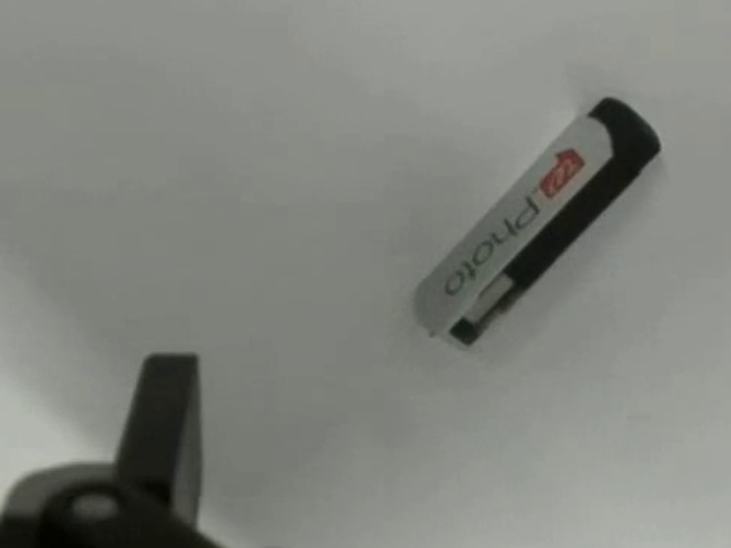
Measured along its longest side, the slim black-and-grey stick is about 57 mm.
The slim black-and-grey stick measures 16 mm across.
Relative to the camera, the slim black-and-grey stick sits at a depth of 212 mm.
